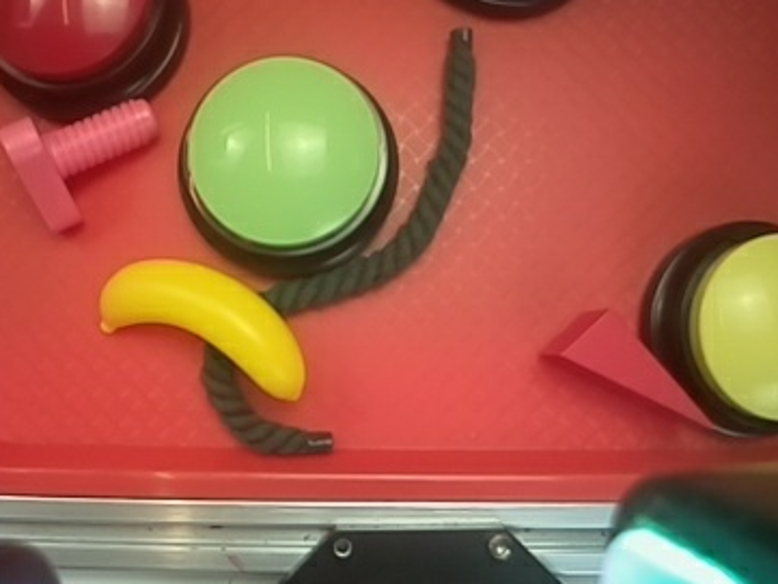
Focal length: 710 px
pink toy bolt (x, y): (74, 156)
red wedge position in the image: (621, 360)
glossy yellow toy banana position in the image: (207, 324)
pixel of the pale green button: (285, 156)
